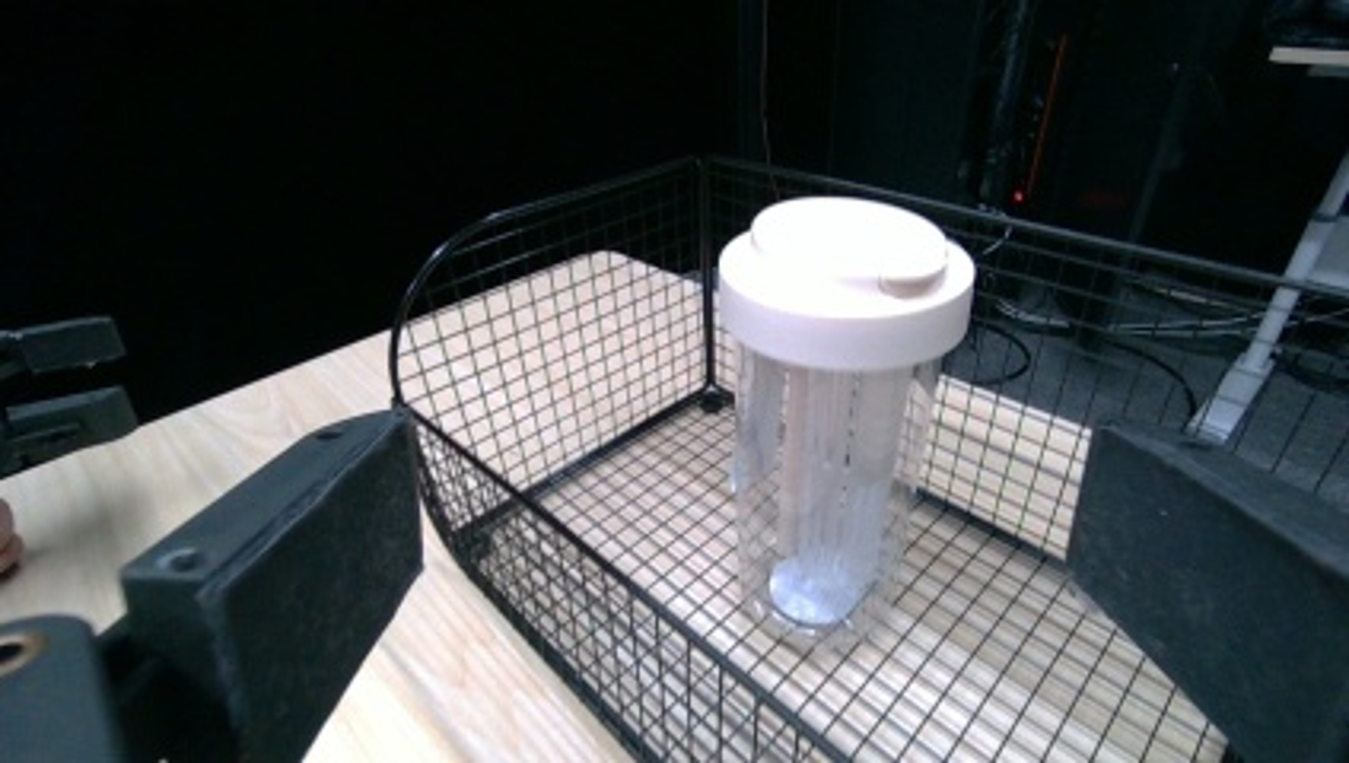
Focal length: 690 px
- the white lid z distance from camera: 205 millimeters
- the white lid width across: 79 millimeters
